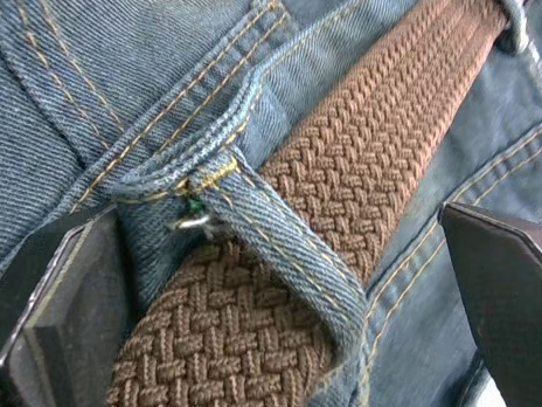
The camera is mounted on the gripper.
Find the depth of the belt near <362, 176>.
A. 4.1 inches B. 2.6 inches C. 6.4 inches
A
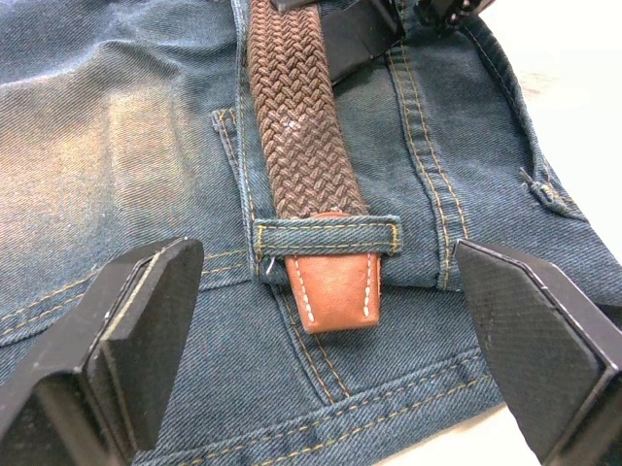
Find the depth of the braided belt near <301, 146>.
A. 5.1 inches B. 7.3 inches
A
